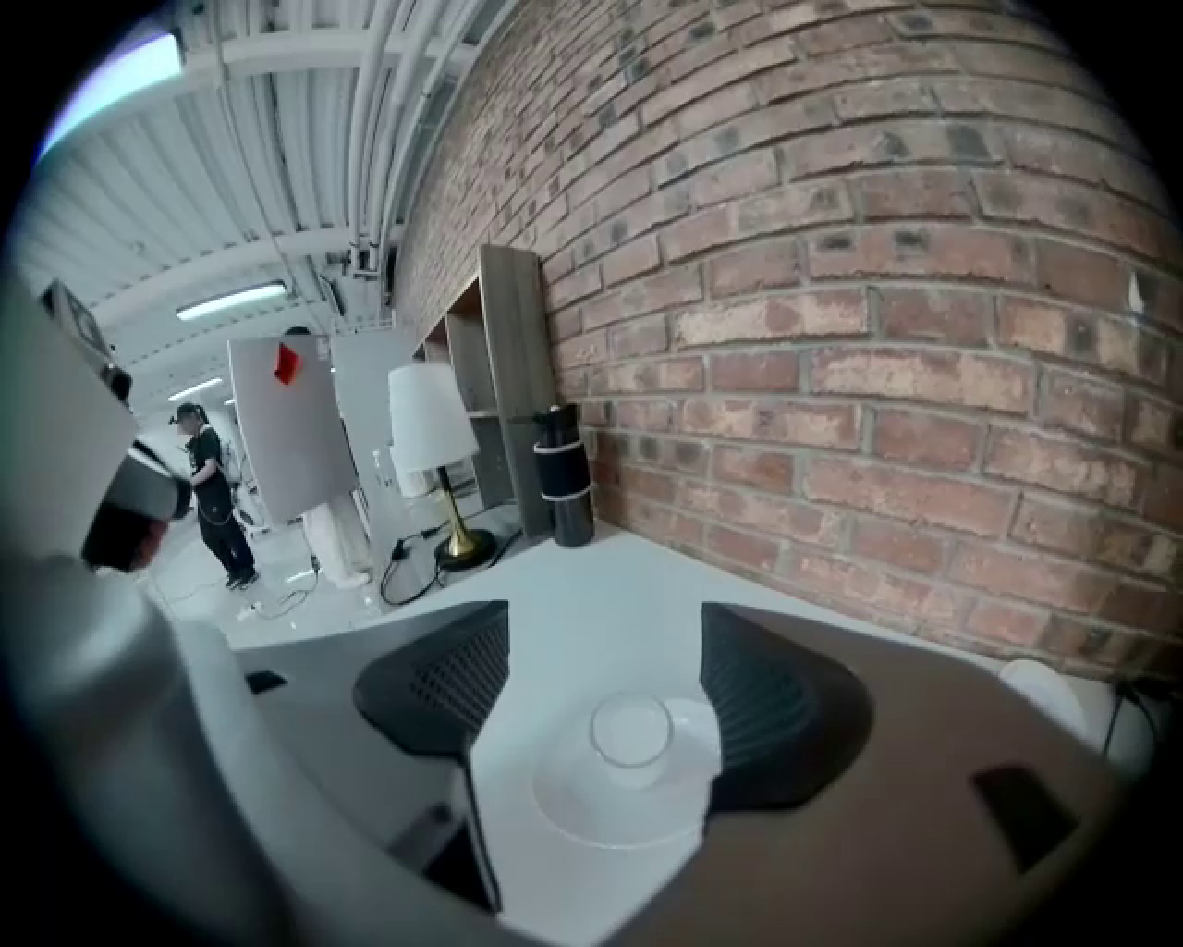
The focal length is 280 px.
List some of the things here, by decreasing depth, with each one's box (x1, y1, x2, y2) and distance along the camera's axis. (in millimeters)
1. wooden shelf: [414, 246, 555, 538], 478 mm
2. black cylindrical bottle: [534, 405, 595, 547], 451 mm
3. table lamp: [388, 363, 495, 572], 426 mm

